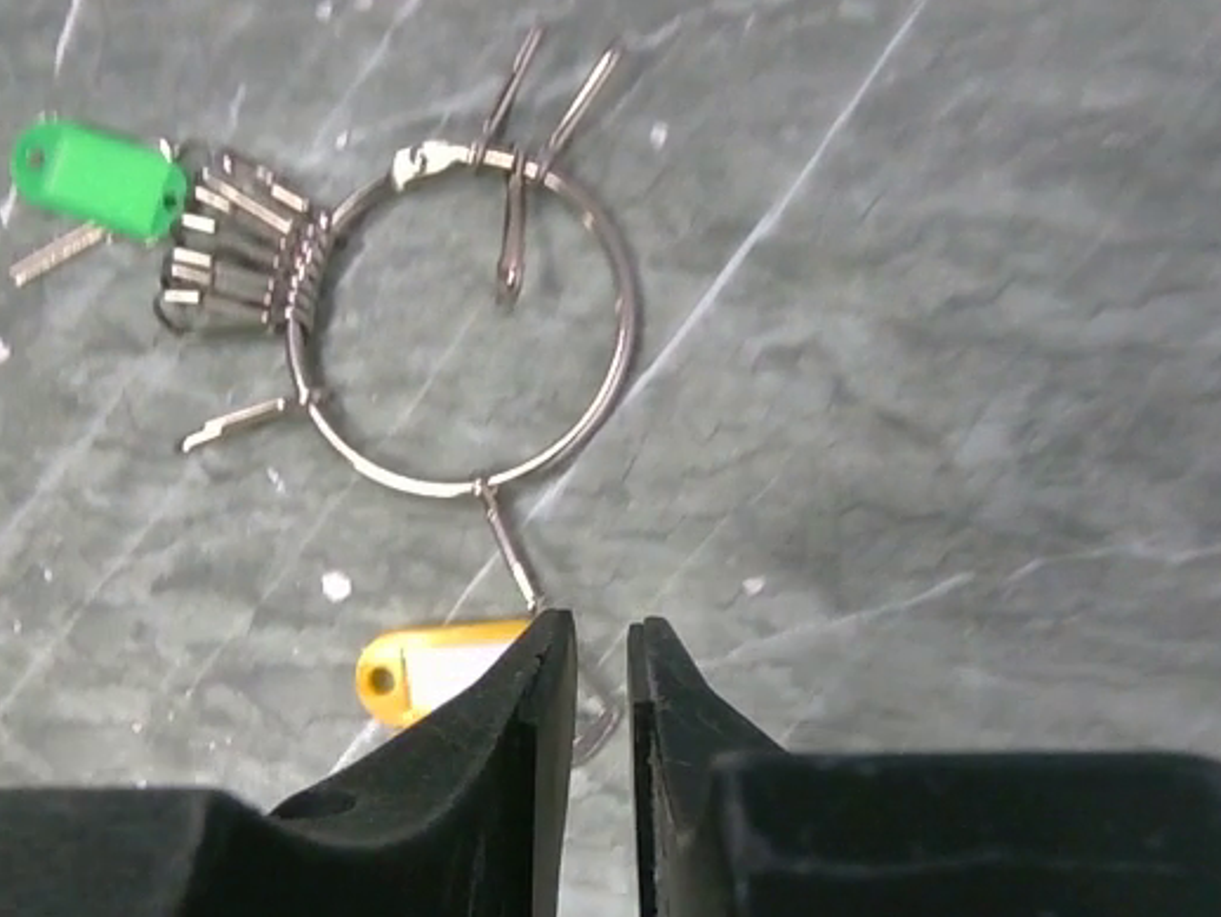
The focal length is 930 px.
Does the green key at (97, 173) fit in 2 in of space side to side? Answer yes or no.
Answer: yes
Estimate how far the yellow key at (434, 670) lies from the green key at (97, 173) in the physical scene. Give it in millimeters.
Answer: roughly 152 mm
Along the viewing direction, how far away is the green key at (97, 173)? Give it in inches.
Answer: roughly 9.0 in
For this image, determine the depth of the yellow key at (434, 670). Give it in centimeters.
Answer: roughly 20.8 cm
